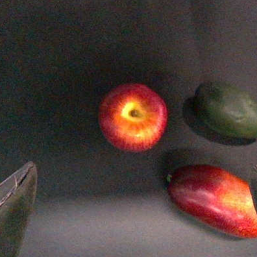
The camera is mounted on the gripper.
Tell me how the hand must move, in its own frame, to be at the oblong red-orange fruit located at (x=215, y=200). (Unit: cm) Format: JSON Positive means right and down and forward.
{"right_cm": 8.7, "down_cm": 13.5, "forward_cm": 10.7}

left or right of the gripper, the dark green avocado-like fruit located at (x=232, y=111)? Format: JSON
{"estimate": "right"}

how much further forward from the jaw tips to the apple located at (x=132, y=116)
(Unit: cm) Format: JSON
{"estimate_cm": 17.4}

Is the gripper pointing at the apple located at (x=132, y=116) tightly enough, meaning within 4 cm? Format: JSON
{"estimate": false}

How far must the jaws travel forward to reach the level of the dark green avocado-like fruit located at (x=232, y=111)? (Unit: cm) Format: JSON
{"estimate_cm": 18.7}

